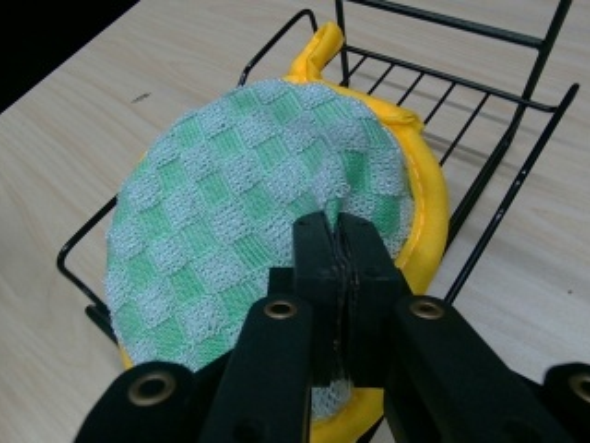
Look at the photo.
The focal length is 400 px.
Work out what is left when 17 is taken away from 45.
Taking 17 away from 45 leaves 28.
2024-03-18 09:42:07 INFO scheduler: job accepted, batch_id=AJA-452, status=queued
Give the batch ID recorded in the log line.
AJA-452
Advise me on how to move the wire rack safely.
Take the cloth item off it first, then lift the rack by its sturdy frame and keep it level.
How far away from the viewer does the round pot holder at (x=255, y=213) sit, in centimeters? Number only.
11.9
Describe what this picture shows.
A black gripper is pinching a green and pale grey checkered pad with yellow trim, which rests on a black wire rack on a light wood-grain surface.
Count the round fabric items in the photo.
There is one round fabric item.
